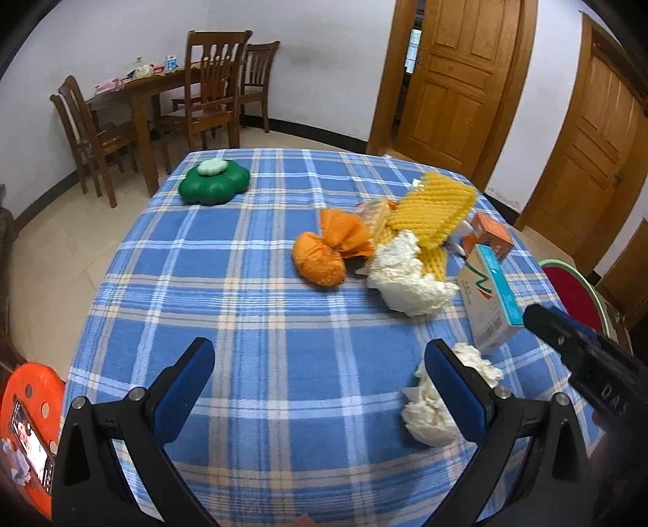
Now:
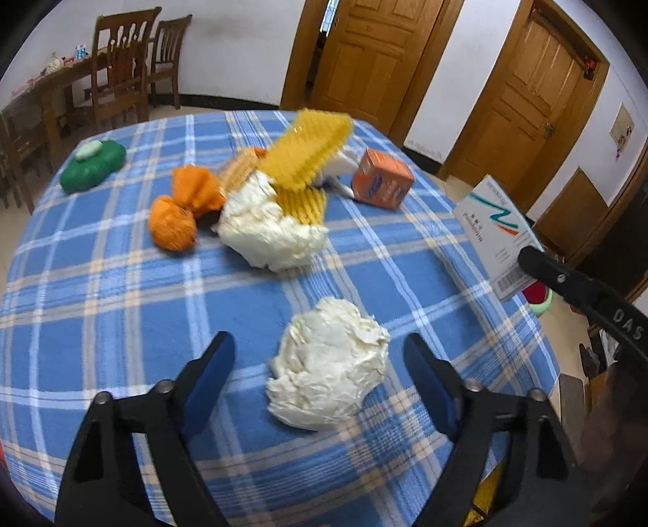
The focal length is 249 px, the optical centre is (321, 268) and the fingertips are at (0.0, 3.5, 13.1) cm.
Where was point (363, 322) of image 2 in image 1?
[485, 364]
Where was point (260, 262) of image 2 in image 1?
[402, 307]
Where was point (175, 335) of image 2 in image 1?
[321, 360]
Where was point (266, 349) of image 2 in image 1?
[400, 380]
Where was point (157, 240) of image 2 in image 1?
[306, 273]
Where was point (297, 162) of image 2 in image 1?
[433, 224]
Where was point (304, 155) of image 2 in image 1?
[438, 218]
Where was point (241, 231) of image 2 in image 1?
[396, 281]
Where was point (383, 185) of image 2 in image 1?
[489, 247]
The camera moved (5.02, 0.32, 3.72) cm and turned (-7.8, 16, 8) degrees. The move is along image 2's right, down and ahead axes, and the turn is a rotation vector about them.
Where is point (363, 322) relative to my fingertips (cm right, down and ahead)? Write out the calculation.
In image 1: (485, 364)
Lens distortion: too large to triangulate
Depth ~ 11.8 cm
Right of the camera = (x - centre x) * depth / focal length = (363 - 321) * 11.8 / 249 = 2.0 cm
Down from the camera = (y - centre y) * depth / focal length = (322 - 268) * 11.8 / 249 = 2.6 cm
Offset = (right, down, depth) - fingertips = (2.0, 2.6, 11.8) - (0.0, 3.5, 13.1) = (2.0, -0.9, -1.3) cm
If I closed now, would that point be between the fingertips? maybe
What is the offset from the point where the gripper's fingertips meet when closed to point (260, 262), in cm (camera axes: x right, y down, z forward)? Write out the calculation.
In image 1: (402, 307)
Lens distortion: too large to triangulate
Depth ~ 15.4 cm
Right of the camera = (x - centre x) * depth / focal length = (260 - 321) * 15.4 / 249 = -3.8 cm
Down from the camera = (y - centre y) * depth / focal length = (262 - 268) * 15.4 / 249 = -0.4 cm
Offset = (right, down, depth) - fingertips = (-3.8, -0.4, 15.4) - (0.0, 3.5, 13.1) = (-3.8, -3.9, 2.3) cm
If I closed now, would that point be between the fingertips? no
